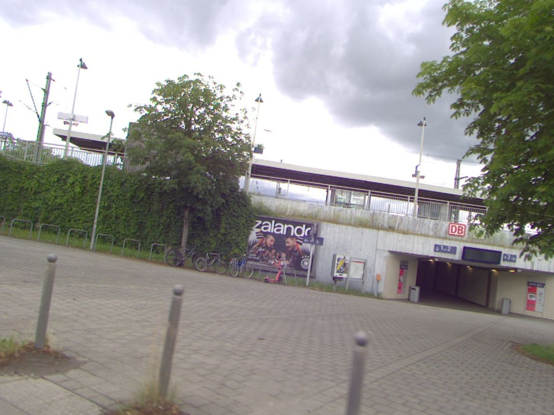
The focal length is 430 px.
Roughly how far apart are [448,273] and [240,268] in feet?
59.6

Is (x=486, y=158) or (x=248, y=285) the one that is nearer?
(x=486, y=158)

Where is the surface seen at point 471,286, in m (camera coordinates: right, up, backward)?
(13.25, -5.17, -28.89)

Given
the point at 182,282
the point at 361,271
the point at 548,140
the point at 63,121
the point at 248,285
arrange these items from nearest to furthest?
1. the point at 548,140
2. the point at 182,282
3. the point at 248,285
4. the point at 361,271
5. the point at 63,121

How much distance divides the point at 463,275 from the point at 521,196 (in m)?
20.2

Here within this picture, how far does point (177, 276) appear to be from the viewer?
558 inches

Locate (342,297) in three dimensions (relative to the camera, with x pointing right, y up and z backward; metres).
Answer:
(2.58, -3.46, -17.04)

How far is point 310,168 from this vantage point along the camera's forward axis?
37.0 m

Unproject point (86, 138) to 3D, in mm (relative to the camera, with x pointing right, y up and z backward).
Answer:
(-16038, 5569, -37447)

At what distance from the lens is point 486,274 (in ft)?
89.4

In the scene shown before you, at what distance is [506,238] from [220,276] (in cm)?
1728

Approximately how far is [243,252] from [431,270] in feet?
66.5

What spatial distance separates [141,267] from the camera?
14964 millimetres

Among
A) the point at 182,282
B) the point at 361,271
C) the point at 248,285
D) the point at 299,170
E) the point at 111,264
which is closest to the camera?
the point at 182,282

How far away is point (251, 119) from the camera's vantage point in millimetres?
22575

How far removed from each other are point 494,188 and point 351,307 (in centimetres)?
535

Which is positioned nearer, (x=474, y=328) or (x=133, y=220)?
(x=474, y=328)

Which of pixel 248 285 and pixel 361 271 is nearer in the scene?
pixel 248 285

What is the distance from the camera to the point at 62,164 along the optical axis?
911 inches

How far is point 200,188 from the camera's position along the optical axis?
18.6m

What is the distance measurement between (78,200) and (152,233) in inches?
163

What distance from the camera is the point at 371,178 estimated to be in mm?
36938

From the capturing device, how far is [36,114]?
32.3m
